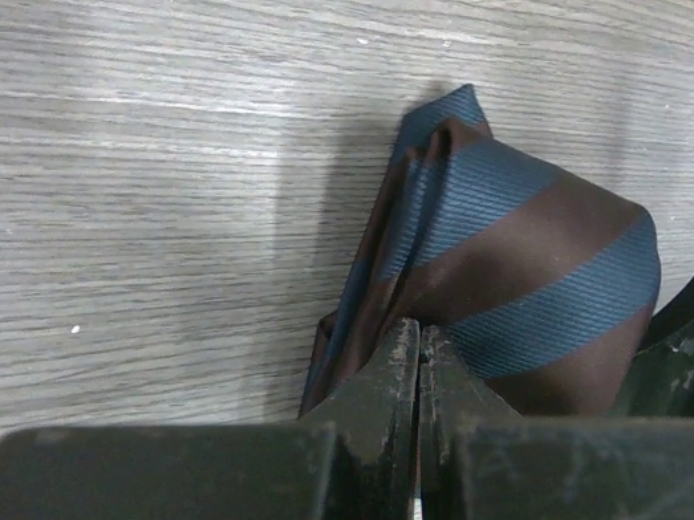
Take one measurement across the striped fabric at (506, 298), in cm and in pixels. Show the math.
Real size ≈ 7.9 cm
Edges: (362, 239), (634, 351)
Size in pixels = sqrt((634 - 362)^2 + (351 - 239)^2) = 294 px
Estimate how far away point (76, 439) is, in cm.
3.4
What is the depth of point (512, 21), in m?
0.186
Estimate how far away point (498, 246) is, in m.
0.138
